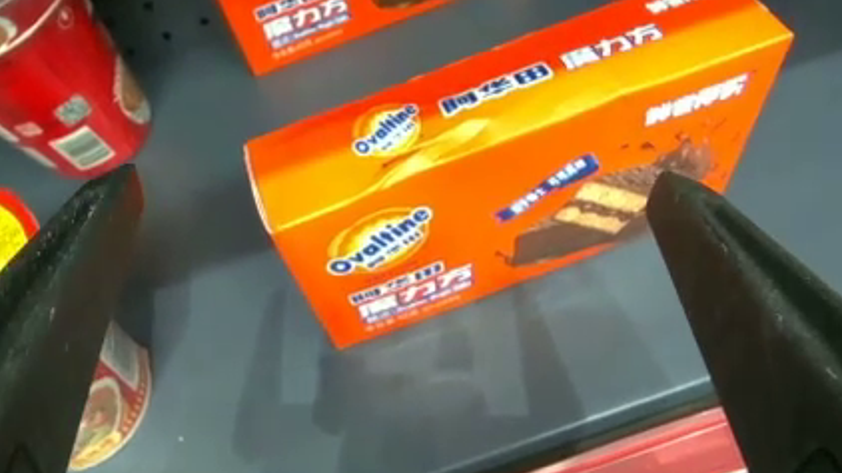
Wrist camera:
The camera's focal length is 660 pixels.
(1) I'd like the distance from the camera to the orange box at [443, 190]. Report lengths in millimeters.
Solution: Around 215 millimeters.
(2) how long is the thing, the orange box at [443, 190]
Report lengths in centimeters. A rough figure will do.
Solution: Around 17 centimeters.
